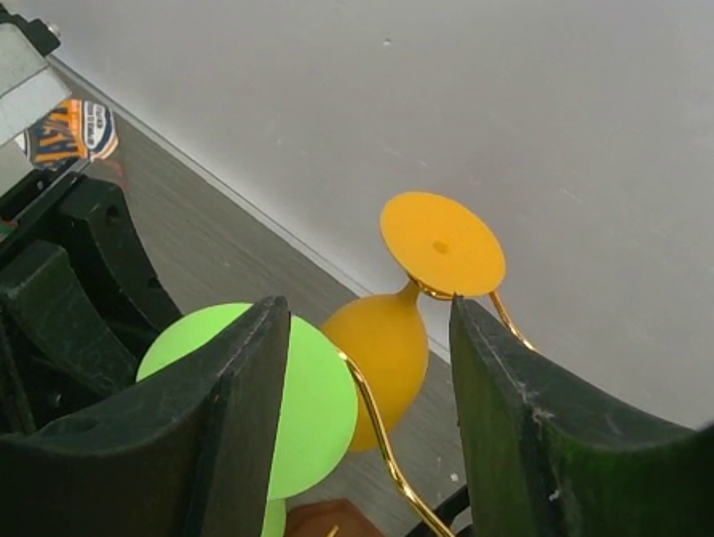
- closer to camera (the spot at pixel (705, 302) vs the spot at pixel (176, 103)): the spot at pixel (705, 302)
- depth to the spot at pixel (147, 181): 630 mm
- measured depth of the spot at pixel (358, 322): 385 mm
